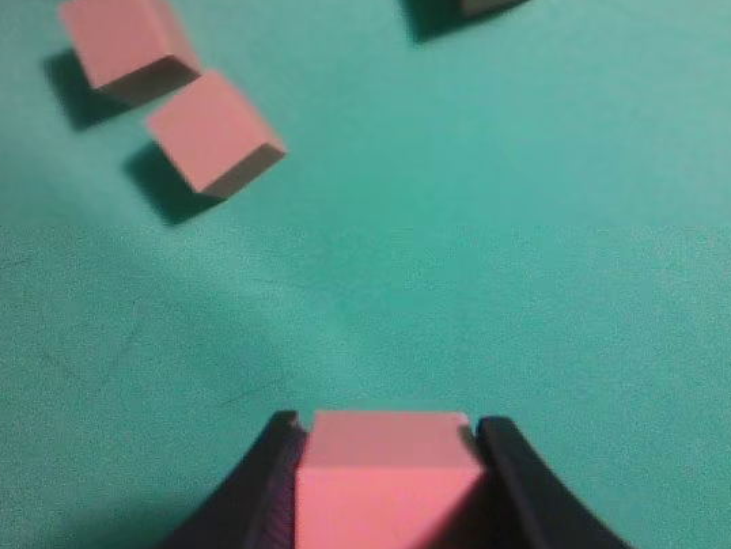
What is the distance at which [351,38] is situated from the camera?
0.810 ft

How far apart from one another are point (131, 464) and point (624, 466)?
0.605ft

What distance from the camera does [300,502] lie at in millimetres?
99

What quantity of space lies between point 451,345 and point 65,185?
15.9 cm

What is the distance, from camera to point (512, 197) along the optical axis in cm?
24.2

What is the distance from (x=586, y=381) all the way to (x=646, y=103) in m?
0.10

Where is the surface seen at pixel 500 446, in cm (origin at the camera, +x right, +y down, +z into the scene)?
(2.1, 2.6, 10.1)

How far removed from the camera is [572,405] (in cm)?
24.2

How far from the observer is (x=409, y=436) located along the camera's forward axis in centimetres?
11.7

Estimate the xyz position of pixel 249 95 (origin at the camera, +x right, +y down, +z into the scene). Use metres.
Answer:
(-0.044, -0.067, 0.253)

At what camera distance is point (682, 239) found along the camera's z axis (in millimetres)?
235

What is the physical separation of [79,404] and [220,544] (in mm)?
208

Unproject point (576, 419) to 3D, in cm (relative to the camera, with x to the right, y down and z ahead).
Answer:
(7.7, 5.3, 24.2)

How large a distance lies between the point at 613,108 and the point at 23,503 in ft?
0.88

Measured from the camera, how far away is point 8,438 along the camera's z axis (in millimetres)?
267

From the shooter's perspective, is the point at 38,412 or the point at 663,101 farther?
the point at 38,412

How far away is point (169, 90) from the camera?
0.831ft

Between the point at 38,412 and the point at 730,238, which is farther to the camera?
the point at 38,412

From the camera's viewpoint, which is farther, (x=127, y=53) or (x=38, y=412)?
(x=38, y=412)

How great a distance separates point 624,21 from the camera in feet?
0.77

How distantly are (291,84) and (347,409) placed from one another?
4.87 inches
